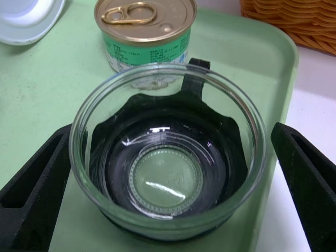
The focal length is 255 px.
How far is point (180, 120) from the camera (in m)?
0.137
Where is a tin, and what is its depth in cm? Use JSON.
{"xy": [145, 32], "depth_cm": 15.4}
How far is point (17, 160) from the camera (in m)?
0.160
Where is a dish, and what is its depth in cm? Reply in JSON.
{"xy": [167, 155], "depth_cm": 14.0}
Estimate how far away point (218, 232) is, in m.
0.134
